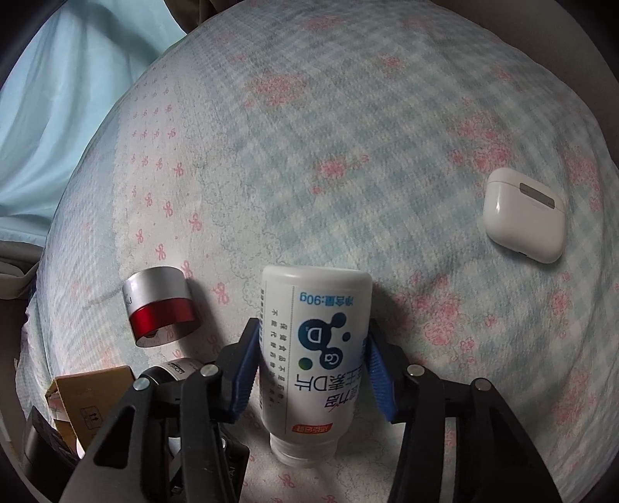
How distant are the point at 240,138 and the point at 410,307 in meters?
0.166

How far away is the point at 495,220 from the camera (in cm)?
8.9

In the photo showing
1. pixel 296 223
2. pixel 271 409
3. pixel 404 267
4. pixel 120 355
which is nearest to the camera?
pixel 271 409

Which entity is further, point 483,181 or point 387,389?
point 483,181

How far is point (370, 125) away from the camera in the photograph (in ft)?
0.414

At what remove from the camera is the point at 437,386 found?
66mm

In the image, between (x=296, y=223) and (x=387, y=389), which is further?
(x=296, y=223)

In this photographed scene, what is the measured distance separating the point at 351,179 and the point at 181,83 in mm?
281

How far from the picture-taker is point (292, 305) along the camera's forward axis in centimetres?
8.5

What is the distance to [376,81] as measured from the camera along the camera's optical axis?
12.7 cm

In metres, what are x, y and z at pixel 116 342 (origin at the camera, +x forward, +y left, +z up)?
(0.199, 0.229, -0.092)

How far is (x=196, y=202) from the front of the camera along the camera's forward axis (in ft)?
0.548

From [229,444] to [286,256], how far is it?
10.8cm

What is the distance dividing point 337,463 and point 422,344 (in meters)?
0.100

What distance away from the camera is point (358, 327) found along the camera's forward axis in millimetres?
89

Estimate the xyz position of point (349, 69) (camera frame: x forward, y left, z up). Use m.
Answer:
(0.134, -0.030, 0.149)

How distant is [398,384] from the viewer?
0.232 feet

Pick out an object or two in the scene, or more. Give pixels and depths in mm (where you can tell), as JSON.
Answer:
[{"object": "white earbud case", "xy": [524, 215]}, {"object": "light blue sheet", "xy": [58, 97]}, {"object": "white bottle", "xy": [315, 344], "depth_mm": 83}]
